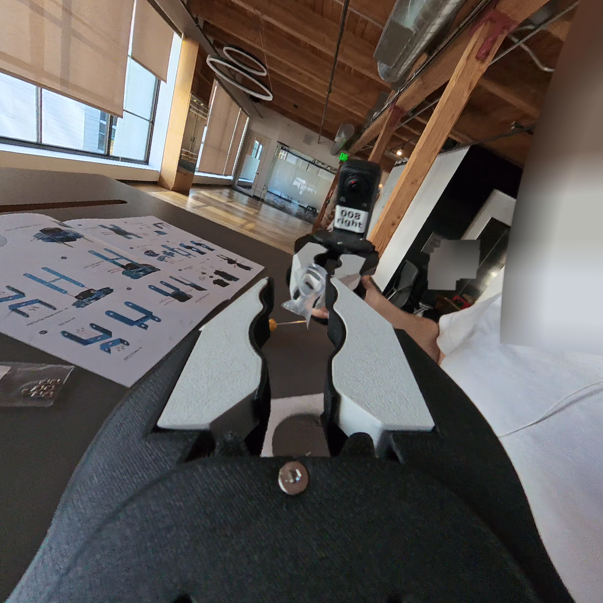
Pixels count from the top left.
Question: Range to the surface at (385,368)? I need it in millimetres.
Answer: The surface at (385,368) sits about 78 mm away.

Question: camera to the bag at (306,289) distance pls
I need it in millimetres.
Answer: It's about 189 mm away.

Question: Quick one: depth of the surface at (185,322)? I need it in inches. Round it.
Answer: Maybe 12 in.

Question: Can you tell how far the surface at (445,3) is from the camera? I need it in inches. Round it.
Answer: 72 in.

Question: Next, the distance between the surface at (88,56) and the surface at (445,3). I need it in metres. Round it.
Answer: My estimate is 4.27 m.

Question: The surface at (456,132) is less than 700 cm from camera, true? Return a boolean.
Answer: True

